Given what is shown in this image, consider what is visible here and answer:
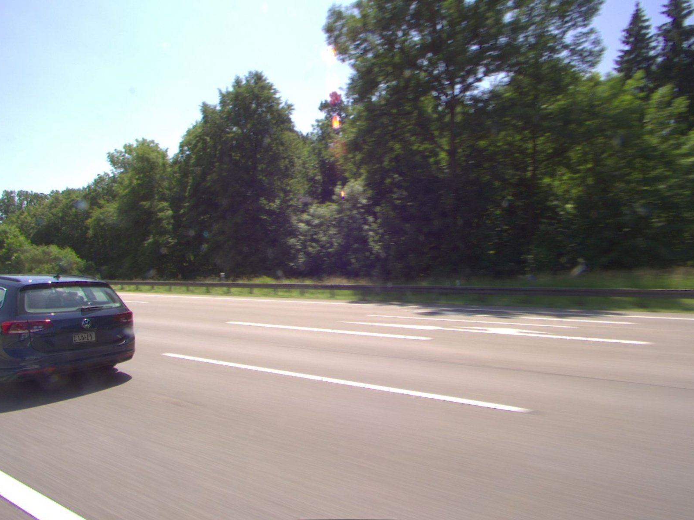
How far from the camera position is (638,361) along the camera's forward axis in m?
7.05

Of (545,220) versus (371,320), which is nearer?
(371,320)

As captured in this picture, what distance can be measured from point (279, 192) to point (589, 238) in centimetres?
3256

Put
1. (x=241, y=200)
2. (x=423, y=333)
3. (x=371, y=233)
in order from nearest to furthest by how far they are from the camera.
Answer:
(x=423, y=333) → (x=371, y=233) → (x=241, y=200)

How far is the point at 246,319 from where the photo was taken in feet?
42.8

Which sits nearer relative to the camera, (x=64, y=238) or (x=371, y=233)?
(x=371, y=233)

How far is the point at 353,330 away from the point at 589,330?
19.2 feet

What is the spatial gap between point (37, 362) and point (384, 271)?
2911cm

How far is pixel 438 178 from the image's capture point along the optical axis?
33860 mm

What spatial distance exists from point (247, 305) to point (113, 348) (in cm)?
1396

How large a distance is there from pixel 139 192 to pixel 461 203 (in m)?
37.5

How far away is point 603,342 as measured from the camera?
347 inches

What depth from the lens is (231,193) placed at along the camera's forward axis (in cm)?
3988

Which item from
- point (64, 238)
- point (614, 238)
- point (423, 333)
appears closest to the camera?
point (423, 333)

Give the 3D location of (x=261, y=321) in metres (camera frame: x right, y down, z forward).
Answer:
(-2.51, 1.74, 12.46)

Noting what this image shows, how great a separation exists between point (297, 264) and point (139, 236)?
22969 millimetres

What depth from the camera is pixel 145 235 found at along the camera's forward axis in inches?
1972

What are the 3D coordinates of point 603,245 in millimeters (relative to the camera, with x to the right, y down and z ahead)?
(16099, -894, 26749)

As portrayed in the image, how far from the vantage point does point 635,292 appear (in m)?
15.7

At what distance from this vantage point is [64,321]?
4276 millimetres

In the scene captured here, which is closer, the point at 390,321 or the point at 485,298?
the point at 390,321

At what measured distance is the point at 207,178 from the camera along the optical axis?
39524 mm

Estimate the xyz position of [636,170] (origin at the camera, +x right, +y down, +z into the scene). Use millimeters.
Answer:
(18504, -5480, 27383)
